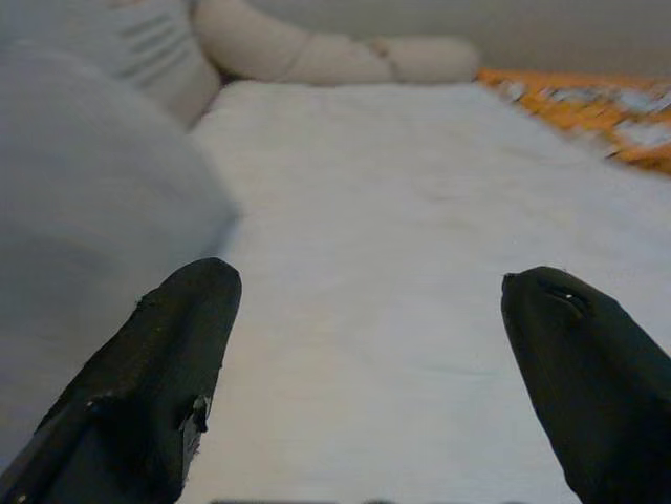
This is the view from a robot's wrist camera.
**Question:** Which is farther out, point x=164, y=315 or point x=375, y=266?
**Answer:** Point x=375, y=266

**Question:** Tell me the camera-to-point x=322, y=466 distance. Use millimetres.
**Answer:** Around 278 millimeters

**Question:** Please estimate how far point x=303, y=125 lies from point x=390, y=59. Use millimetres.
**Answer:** Around 405 millimeters

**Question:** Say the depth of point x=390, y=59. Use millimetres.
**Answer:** Around 1079 millimeters

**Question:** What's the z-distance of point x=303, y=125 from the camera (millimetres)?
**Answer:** Around 826 millimeters

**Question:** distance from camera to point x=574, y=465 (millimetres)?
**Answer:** Around 75 millimeters

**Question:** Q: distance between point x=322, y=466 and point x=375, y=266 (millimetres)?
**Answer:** Around 228 millimeters

